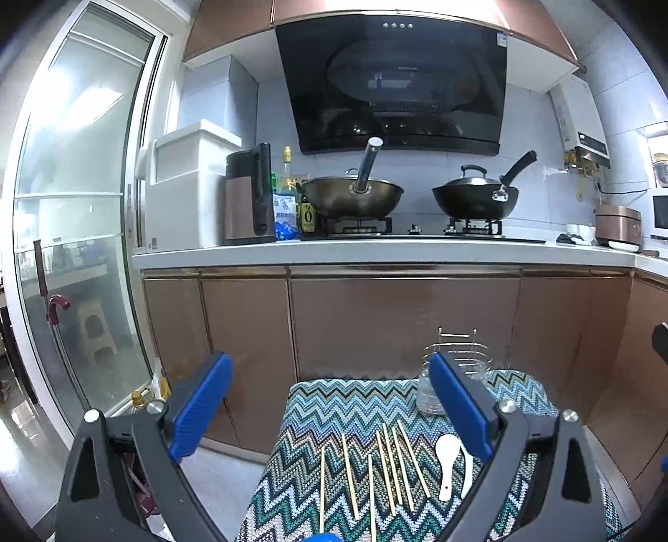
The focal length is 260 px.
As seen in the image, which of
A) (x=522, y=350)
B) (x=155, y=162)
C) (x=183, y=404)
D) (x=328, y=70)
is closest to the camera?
(x=183, y=404)

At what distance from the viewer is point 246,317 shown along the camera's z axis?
63.5 cm

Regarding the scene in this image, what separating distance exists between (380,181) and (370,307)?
354 millimetres

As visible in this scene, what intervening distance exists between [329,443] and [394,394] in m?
0.21

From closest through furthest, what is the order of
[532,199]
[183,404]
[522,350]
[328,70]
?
[183,404] < [522,350] < [328,70] < [532,199]

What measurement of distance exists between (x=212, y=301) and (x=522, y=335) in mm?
841

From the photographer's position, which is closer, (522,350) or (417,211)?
(522,350)

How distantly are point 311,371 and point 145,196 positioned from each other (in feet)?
2.39

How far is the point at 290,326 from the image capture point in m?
0.62

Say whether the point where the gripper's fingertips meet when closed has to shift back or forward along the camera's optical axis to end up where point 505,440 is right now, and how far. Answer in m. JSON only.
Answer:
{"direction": "back", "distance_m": 0.079}

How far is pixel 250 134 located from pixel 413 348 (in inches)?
44.12

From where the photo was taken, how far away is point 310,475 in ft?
1.07

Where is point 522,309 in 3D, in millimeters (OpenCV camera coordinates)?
(486, 74, 514)

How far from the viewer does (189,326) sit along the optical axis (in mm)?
679

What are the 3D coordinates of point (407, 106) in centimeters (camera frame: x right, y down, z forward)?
(26.0, -59.0, 69.5)

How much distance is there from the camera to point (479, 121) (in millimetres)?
782

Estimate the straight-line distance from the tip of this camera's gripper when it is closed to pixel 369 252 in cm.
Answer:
43.1

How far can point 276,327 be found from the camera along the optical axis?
0.63m

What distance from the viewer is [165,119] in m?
0.75

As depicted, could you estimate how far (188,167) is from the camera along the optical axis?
593mm

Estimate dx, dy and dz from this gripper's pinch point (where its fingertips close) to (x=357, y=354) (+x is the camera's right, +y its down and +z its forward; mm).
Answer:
(66, 146, 477)

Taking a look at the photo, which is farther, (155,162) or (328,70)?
(328,70)

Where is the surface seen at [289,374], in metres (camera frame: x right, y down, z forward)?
(-0.110, 0.252, 0.652)

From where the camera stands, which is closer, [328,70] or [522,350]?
[522,350]

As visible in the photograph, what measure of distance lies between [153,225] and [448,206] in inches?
37.36

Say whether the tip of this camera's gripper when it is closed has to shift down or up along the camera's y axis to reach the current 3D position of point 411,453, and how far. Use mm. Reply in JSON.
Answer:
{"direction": "down", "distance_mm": 266}

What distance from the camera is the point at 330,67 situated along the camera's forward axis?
66.9 cm
